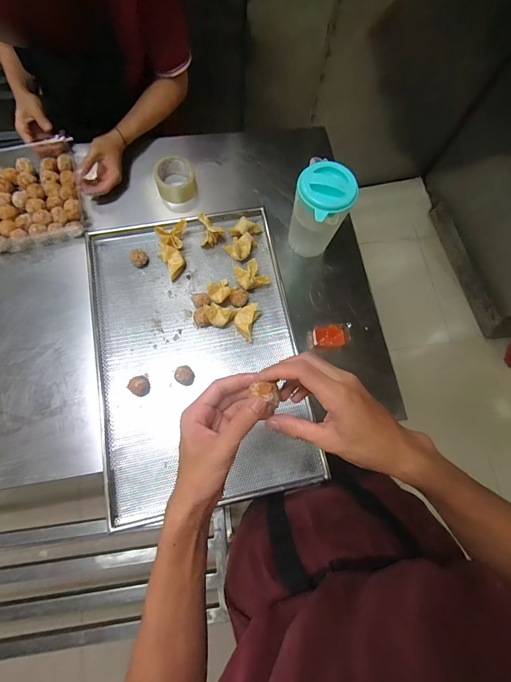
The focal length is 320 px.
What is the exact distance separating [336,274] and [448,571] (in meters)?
0.599

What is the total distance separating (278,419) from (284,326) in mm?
380

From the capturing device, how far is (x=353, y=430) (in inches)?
12.43

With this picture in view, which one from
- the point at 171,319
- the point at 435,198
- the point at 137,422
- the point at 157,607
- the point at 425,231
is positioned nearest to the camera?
the point at 157,607

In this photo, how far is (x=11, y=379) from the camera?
66.5cm

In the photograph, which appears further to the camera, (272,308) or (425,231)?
(425,231)

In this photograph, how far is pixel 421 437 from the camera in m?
0.335

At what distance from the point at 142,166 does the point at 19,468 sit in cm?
81.0

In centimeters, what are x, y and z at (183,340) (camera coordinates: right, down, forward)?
(-15.9, -0.1, 70.9)

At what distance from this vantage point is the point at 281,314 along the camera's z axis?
2.402ft

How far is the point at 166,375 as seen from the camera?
0.684m

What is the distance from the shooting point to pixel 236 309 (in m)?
0.697

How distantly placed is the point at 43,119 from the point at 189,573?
971mm

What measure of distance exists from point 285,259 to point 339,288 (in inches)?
5.95

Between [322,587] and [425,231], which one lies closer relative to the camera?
[322,587]

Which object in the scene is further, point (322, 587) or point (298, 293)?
point (298, 293)

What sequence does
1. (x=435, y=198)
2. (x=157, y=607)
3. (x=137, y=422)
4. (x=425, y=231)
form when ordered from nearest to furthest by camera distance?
(x=157, y=607), (x=137, y=422), (x=425, y=231), (x=435, y=198)

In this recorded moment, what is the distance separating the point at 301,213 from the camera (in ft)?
2.176

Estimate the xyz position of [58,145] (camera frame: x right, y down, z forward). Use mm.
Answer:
(-480, -476, 783)

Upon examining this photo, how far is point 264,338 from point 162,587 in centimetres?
47.8

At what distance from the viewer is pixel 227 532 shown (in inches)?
31.51

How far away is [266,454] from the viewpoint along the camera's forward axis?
0.641 metres

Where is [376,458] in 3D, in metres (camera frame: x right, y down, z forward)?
(0.119, 0.116, 0.319)
